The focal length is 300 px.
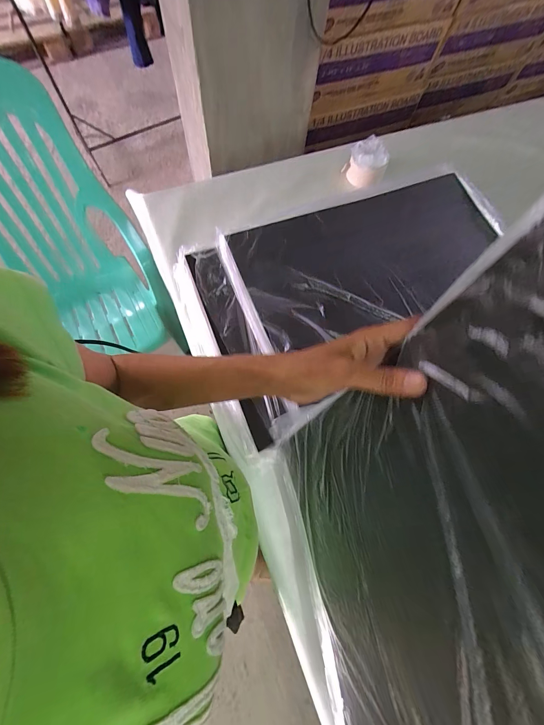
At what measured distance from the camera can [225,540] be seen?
263mm

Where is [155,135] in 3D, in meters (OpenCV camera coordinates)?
(-0.849, -1.636, 2.277)

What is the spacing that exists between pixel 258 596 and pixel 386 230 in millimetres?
1345

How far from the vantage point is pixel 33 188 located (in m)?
1.108

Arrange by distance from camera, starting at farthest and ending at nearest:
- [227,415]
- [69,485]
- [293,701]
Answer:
[293,701] > [227,415] > [69,485]

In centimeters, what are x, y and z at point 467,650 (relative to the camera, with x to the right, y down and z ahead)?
(12.1, 18.0, 18.5)

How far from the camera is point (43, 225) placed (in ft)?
3.940

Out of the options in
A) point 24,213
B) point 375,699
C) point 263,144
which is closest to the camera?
point 375,699

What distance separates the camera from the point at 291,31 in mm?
662

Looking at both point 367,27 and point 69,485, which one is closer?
point 69,485

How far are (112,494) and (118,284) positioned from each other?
1347 millimetres

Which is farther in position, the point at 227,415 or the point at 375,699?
the point at 227,415

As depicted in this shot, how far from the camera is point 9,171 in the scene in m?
1.073

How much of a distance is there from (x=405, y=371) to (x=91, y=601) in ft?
0.762

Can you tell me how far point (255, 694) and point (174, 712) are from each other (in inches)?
53.81

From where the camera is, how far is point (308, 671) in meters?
0.373

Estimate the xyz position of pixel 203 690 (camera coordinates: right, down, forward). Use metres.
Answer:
(-0.042, 0.203, 0.176)

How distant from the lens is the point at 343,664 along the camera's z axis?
322 millimetres

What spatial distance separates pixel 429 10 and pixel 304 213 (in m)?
0.688

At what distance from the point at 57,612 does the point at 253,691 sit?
4.744ft

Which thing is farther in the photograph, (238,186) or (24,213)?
(24,213)

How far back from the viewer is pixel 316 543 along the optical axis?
368 millimetres

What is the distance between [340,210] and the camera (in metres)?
0.629
